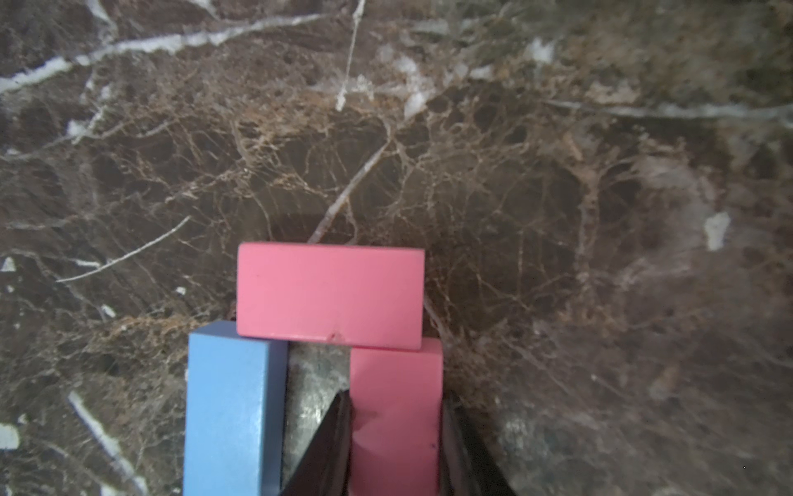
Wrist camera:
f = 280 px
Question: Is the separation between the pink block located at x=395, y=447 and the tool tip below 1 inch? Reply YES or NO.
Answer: YES.

